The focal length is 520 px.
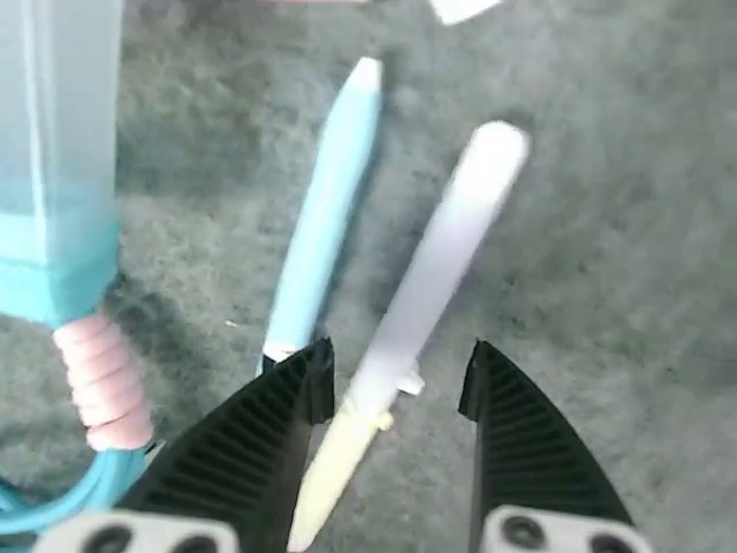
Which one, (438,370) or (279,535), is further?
(438,370)

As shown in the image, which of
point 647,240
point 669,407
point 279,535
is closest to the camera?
point 279,535

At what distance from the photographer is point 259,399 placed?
10.7 centimetres

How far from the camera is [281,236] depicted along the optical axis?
13.0 cm

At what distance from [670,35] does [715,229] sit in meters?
0.05

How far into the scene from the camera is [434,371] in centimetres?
14.7

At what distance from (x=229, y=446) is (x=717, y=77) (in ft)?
0.41

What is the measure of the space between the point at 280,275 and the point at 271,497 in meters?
0.06

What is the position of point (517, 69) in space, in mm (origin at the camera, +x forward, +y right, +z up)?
(112, 30, 44)

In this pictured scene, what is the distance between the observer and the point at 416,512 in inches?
6.75

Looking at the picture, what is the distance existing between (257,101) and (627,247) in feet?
0.31

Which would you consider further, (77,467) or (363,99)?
(77,467)

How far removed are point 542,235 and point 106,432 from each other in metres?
0.12

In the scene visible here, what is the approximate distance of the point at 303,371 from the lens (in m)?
0.12

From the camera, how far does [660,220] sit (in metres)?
0.12

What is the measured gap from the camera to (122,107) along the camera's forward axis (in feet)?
0.39

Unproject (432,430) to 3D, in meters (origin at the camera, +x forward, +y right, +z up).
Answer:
(0.156, 0.016, -0.046)

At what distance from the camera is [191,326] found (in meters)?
0.14

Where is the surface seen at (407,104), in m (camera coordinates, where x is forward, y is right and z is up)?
(0.115, 0.006, 0.038)

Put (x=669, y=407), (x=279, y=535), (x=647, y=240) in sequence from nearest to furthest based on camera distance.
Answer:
1. (x=279, y=535)
2. (x=647, y=240)
3. (x=669, y=407)

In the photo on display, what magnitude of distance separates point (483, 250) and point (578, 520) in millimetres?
69

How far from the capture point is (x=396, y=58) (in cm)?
11.1

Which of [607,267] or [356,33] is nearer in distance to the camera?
[356,33]
